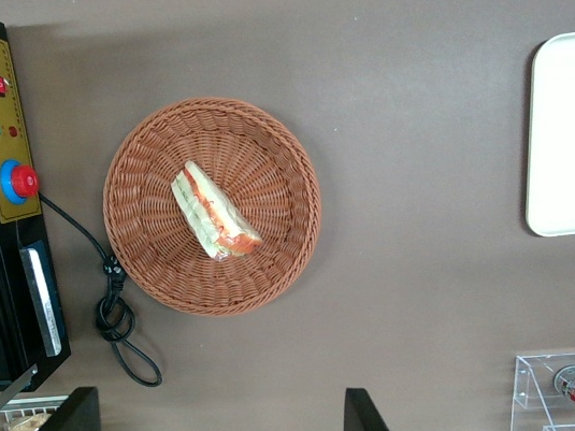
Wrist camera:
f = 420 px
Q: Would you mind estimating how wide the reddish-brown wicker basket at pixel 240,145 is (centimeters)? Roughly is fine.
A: about 29 centimeters
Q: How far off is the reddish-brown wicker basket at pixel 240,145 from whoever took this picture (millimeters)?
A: about 576 millimeters
